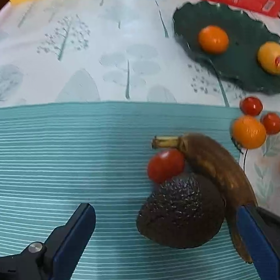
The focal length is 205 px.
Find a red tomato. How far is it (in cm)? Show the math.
Position in the image: (165, 165)
Endpoints: (147, 174), (184, 156)
Apparent size = sqrt((184 - 147)**2 + (174 - 156)**2) = 41 px
True size ~ 3.8 cm
Depth = focal length * true size / apparent size = 205 * 3.8 / 41 = 19.0 cm
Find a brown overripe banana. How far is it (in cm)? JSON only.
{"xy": [217, 172], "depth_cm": 18.5}
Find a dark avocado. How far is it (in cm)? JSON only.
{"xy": [181, 216], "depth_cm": 14.4}
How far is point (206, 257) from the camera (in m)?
0.18
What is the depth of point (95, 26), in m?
0.28
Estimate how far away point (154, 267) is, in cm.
17.0
